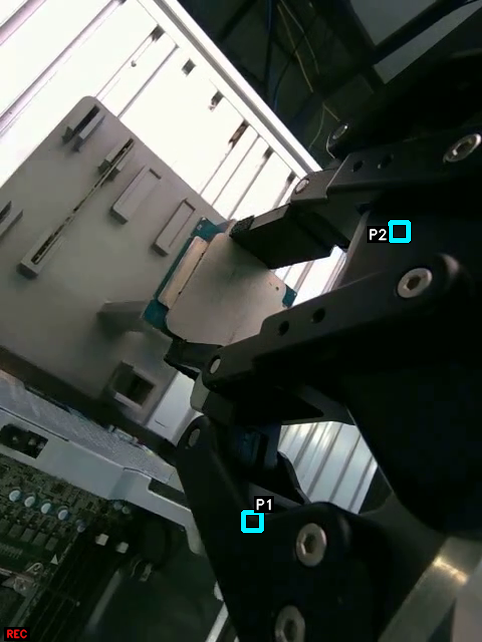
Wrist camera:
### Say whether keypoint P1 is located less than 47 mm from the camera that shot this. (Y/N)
N

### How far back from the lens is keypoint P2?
81 mm

